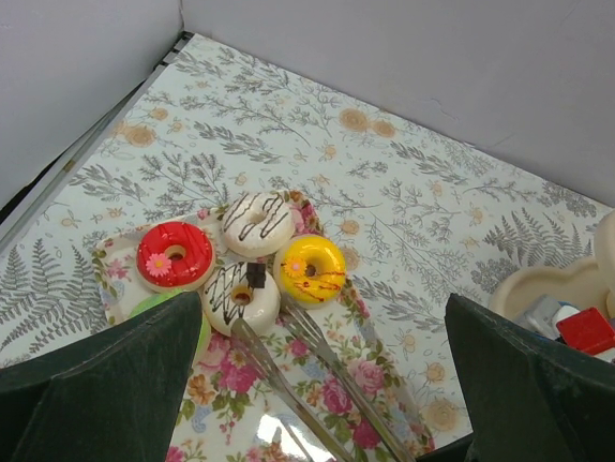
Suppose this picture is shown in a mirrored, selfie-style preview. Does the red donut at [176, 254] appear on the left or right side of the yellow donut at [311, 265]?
Right.
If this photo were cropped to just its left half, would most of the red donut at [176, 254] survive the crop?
Yes.
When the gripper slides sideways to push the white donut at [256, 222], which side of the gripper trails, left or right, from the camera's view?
Right.
